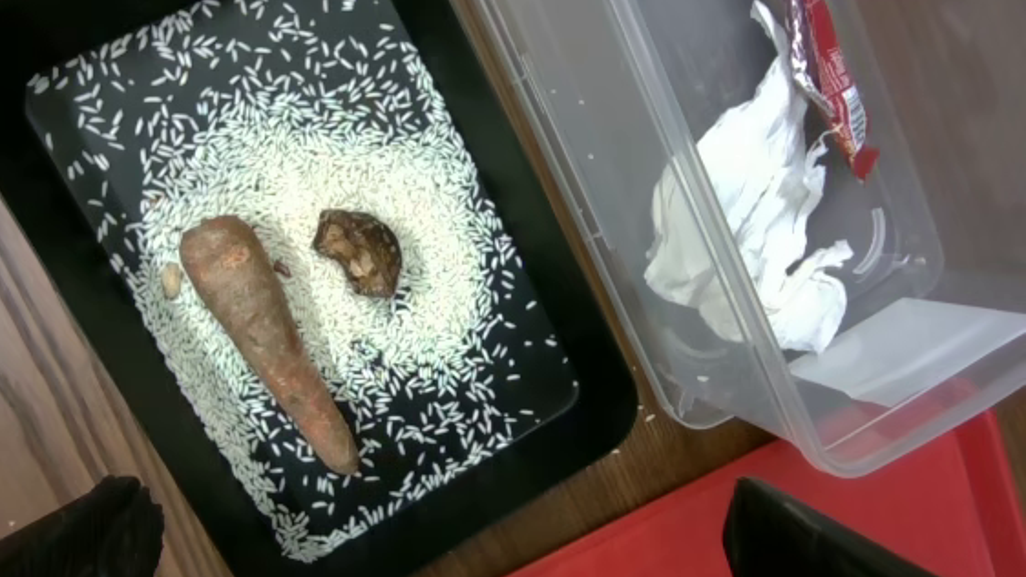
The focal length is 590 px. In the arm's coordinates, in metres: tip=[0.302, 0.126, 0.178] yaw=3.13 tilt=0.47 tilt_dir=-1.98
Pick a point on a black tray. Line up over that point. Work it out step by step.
Black tray: pixel (10, 39)
Going straight down, the gripper lands at: (361, 362)
Offset right in the image ≈ -0.137 m
Offset up in the image ≈ 0.128 m
Image right, in the arm's axes = (cos(yaw), sin(yaw)) = (cos(3.13), sin(3.13)) = (-1.000, 0.012)
Image up, in the arm's axes = (-sin(yaw), cos(yaw)) = (-0.012, -1.000)
Move = offset right × image right + offset up × image up = -0.137 × (-1.000, 0.012) + 0.128 × (-0.012, -1.000) = (0.135, -0.130) m
New position = tip + move = (0.302, 0.126) + (0.135, -0.130) = (0.437, -0.004) m
Length of the move = √(0.135² + (-0.130)²) = 0.187 m
Lined up before moving (within 0.02 m)? 0.187 ≥ 0.02, so no
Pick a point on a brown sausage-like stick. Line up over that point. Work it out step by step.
Brown sausage-like stick: pixel (225, 258)
Going straight down, the gripper lands at: (361, 362)
Offset right in the image ≈ -0.056 m
Offset up in the image ≈ 0.045 m
Image right, in the arm's axes = (cos(yaw), sin(yaw)) = (cos(3.13), sin(3.13)) = (-1.000, 0.012)
Image up, in the arm's axes = (-sin(yaw), cos(yaw)) = (-0.012, -1.000)
Move = offset right × image right + offset up × image up = -0.056 × (-1.000, 0.012) + 0.045 × (-0.012, -1.000) = (0.055, -0.046) m
New position = tip + move = (0.302, 0.126) + (0.055, -0.046) = (0.357, 0.080) m
Length of the move = √(0.055² + (-0.046)²) = 0.072 m
Lined up before moving (within 0.02 m)? 0.072 ≥ 0.02, so no
